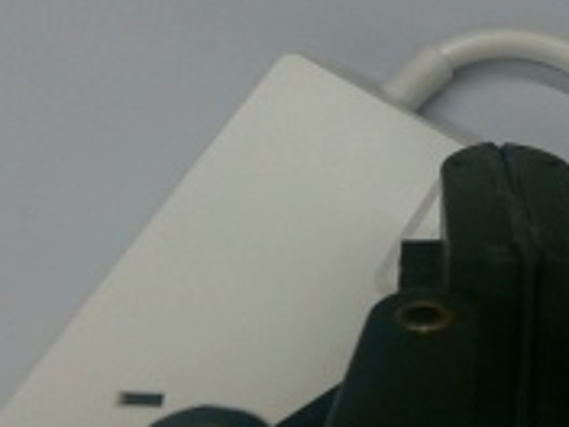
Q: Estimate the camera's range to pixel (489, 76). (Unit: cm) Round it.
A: About 16 centimeters.
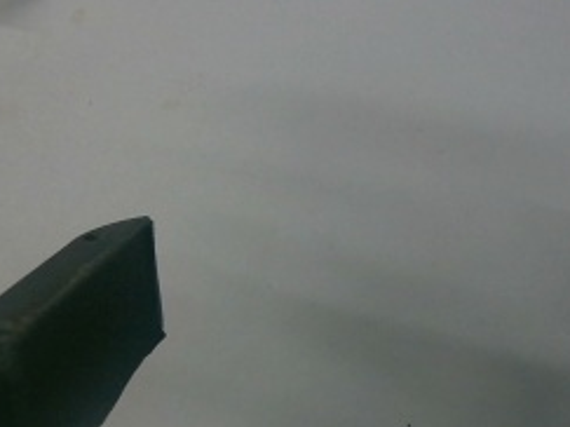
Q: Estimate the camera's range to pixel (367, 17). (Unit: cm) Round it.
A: About 17 centimeters.
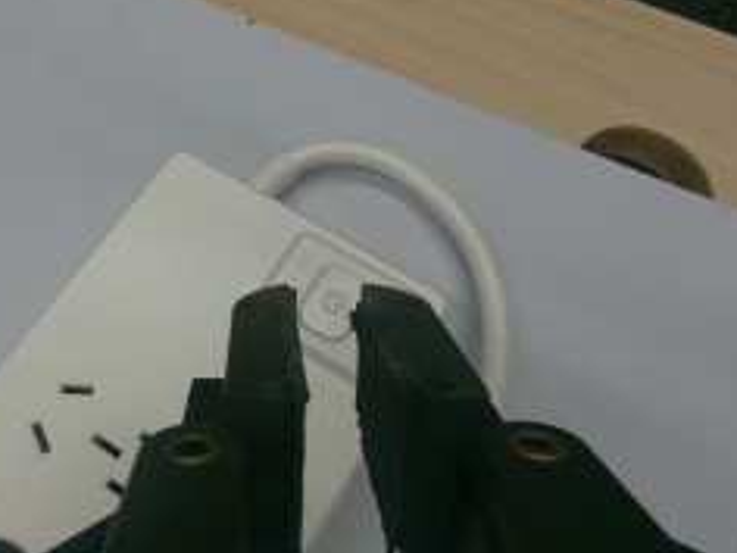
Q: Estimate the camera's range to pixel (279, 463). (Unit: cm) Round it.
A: About 7 centimeters.
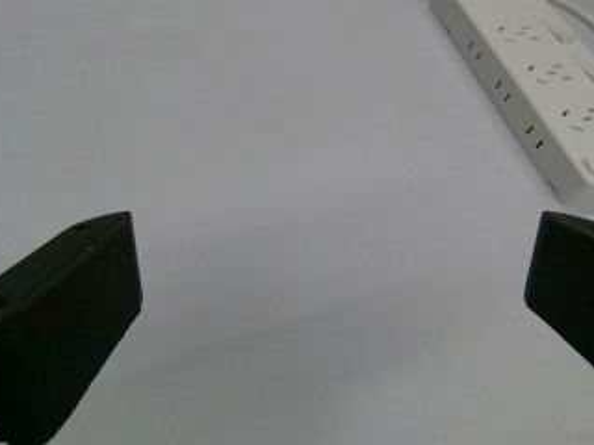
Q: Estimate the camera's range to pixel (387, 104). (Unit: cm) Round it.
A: About 28 centimeters.
